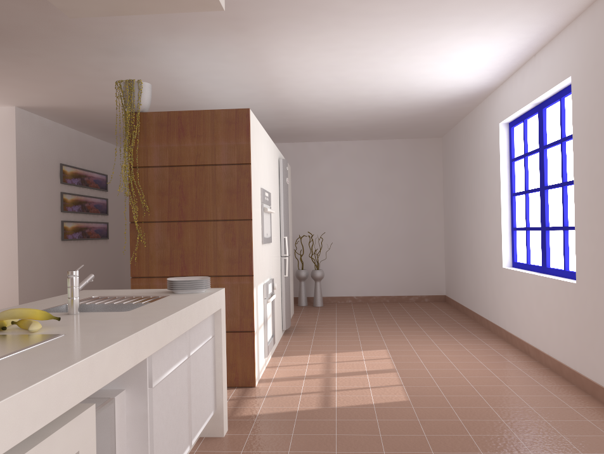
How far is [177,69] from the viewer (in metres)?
4.75

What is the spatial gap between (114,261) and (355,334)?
4265mm

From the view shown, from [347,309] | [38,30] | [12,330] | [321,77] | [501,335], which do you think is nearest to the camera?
[12,330]

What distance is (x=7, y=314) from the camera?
184 cm

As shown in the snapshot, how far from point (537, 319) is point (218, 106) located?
385cm

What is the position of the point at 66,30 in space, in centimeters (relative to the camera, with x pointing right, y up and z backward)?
(-159, 133, -378)

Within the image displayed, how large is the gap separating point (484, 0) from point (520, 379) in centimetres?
261

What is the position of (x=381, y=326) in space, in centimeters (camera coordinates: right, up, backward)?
(92, -114, -651)

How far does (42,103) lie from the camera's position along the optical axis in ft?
19.1

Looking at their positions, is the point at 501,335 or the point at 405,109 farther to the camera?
the point at 405,109

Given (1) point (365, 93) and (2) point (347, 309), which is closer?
(1) point (365, 93)

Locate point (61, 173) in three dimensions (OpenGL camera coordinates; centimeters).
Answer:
(-295, 65, -687)

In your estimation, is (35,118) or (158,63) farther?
(35,118)

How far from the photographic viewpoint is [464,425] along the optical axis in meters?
3.16

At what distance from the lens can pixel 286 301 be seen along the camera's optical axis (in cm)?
606

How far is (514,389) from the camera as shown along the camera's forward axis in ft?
12.6

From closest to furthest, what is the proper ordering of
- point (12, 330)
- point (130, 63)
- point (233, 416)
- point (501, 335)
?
1. point (12, 330)
2. point (233, 416)
3. point (130, 63)
4. point (501, 335)

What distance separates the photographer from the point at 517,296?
16.9 ft

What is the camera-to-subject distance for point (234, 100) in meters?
5.87

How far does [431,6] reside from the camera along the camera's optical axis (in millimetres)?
3540

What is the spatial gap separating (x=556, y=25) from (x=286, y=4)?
1920 millimetres

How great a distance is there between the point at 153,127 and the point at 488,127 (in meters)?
3.64

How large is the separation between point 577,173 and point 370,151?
497cm
